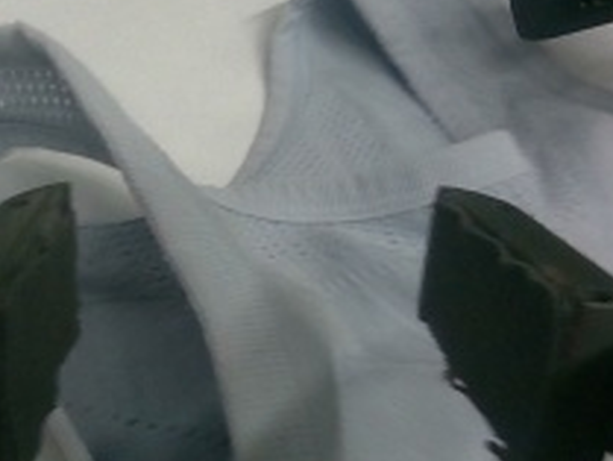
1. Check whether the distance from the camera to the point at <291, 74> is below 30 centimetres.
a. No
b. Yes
b.
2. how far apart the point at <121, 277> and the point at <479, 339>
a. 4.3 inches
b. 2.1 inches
a.
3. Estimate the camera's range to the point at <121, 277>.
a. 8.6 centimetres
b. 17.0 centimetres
b.
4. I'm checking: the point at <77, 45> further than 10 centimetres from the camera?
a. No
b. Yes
b.
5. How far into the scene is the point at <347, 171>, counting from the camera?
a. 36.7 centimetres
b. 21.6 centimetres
b.
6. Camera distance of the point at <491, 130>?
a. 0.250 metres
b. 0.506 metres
a.
